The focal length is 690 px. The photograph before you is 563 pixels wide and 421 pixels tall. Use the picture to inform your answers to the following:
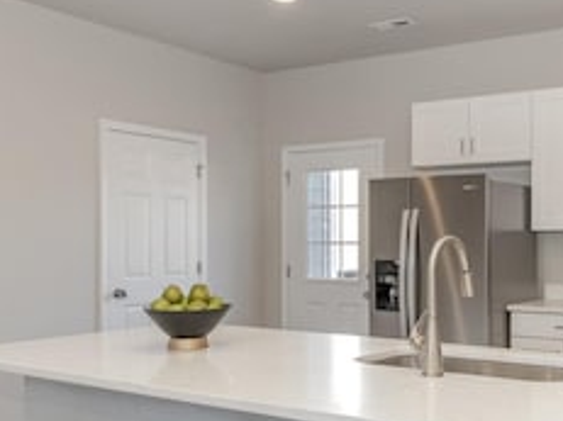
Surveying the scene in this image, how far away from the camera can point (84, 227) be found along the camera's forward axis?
16.4 ft

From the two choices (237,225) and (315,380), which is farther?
(237,225)

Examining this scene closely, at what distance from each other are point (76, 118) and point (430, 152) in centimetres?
229

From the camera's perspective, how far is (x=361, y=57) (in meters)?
5.46

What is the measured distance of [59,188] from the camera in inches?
193

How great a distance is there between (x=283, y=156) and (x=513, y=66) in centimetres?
216

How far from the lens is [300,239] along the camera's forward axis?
19.2ft

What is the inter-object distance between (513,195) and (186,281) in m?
2.62

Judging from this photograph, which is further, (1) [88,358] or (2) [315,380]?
(1) [88,358]

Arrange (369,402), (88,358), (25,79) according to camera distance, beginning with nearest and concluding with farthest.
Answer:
1. (369,402)
2. (88,358)
3. (25,79)

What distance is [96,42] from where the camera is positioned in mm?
5122

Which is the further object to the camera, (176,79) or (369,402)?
(176,79)

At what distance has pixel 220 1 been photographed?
443 cm

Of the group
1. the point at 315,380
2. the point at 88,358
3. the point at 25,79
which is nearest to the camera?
the point at 315,380

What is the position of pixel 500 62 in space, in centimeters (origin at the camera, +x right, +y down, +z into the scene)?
(153, -104, 468)

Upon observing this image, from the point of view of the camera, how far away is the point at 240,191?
6.00 m

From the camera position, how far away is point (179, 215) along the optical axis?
554 cm

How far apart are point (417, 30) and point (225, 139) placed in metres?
1.94

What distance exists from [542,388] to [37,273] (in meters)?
3.74

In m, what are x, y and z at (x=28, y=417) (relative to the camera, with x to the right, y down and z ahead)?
(-0.90, 0.78, 2.88)

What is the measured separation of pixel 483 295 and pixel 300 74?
9.40 ft

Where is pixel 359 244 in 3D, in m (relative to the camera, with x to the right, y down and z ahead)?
(0.63, 0.27, 5.42)

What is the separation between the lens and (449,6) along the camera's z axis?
411 cm
